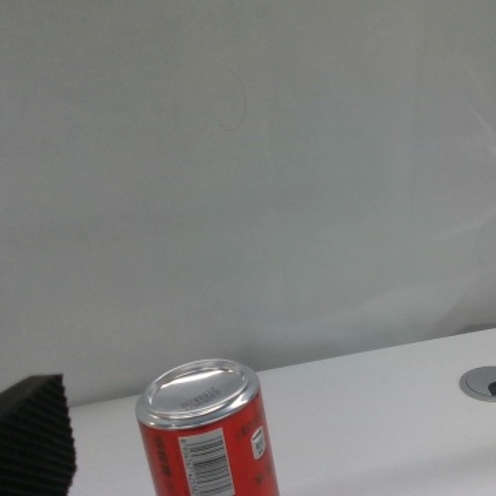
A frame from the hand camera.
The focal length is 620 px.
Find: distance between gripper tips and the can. Roughly 160 mm.
